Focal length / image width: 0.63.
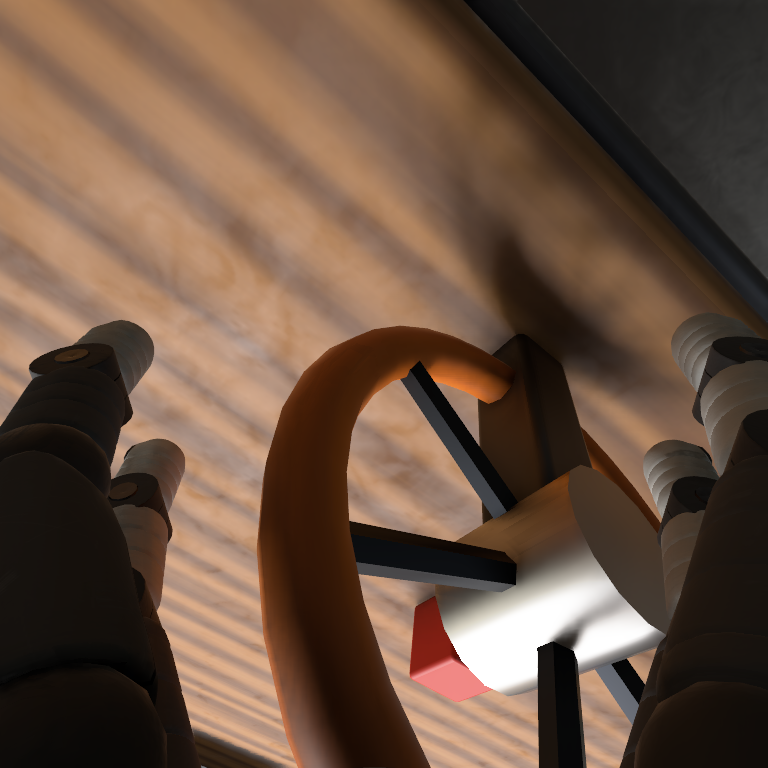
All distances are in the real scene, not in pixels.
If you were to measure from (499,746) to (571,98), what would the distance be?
652mm

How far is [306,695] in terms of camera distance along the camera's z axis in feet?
0.295

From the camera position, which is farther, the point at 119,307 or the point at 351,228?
the point at 119,307

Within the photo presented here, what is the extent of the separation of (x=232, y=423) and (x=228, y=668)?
14.46 inches

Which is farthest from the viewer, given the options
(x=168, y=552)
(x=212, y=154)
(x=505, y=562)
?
(x=168, y=552)

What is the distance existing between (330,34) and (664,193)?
0.581 ft

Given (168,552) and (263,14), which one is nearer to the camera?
(263,14)

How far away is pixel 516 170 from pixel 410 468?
0.192 m

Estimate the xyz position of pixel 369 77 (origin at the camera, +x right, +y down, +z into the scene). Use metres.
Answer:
(-0.006, -0.126, 0.203)

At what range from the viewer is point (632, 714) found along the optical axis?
155 mm

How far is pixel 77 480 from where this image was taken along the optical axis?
0.226ft

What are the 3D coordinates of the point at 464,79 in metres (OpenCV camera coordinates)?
(0.033, -0.123, 0.200)

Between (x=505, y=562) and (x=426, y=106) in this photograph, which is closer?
(x=505, y=562)

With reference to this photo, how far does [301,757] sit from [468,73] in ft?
0.744

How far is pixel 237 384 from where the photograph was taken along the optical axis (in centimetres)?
30.7

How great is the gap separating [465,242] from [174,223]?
5.77 inches

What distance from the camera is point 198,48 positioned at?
205 mm

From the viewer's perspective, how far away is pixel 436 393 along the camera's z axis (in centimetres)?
18.8

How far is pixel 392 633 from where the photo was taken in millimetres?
457

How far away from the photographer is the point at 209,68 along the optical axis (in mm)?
209

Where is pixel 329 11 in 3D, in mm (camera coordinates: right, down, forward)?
(-21, -145, 192)

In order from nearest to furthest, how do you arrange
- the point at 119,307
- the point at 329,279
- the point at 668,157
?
the point at 329,279 → the point at 119,307 → the point at 668,157

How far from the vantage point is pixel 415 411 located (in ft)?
0.990
